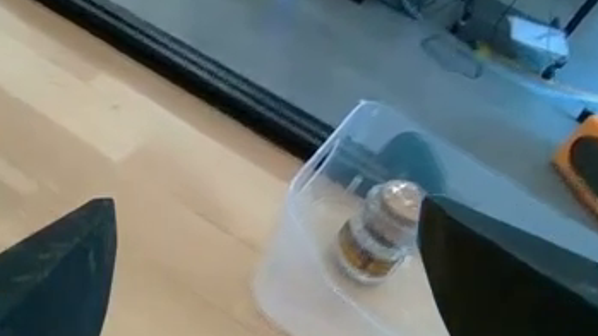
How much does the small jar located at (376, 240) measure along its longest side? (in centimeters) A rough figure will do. It comes to about 7 cm.
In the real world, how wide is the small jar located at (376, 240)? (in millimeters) Around 37 mm, I'd say.
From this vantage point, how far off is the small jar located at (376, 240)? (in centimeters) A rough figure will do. Maybe 33 cm.
